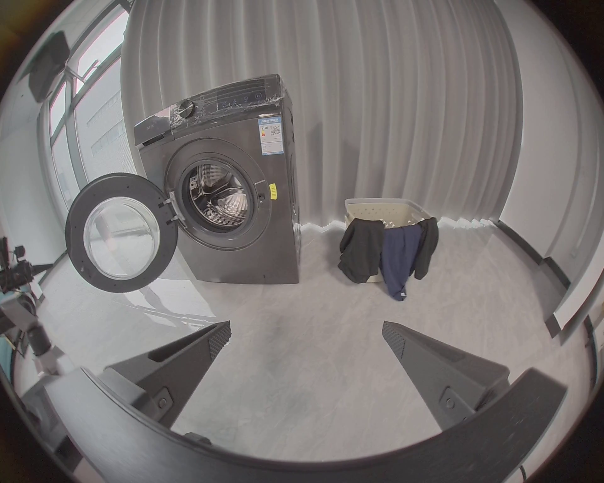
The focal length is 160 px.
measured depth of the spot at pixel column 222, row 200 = 86 centimetres
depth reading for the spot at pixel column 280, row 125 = 41 centimetres
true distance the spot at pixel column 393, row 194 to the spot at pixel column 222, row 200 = 117 centimetres
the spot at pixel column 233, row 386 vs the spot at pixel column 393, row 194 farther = the spot at pixel column 393, row 194
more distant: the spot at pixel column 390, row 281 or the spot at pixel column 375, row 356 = the spot at pixel column 390, row 281
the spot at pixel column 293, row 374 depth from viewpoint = 47 centimetres
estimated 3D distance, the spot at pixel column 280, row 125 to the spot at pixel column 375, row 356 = 83 centimetres
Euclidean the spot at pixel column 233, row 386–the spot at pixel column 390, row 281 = 76 centimetres
